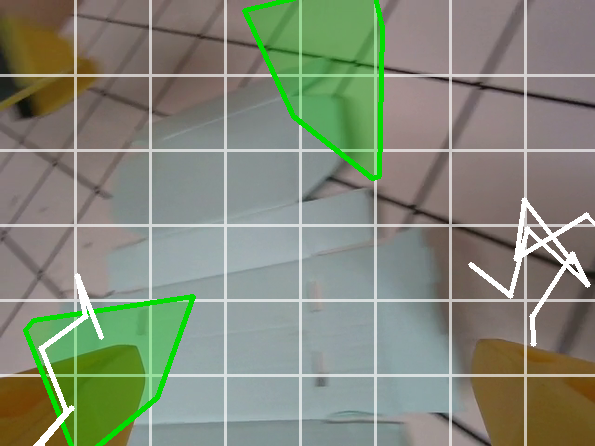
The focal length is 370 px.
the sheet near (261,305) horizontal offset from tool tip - 28 millimeters left
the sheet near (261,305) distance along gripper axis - 136 millimeters
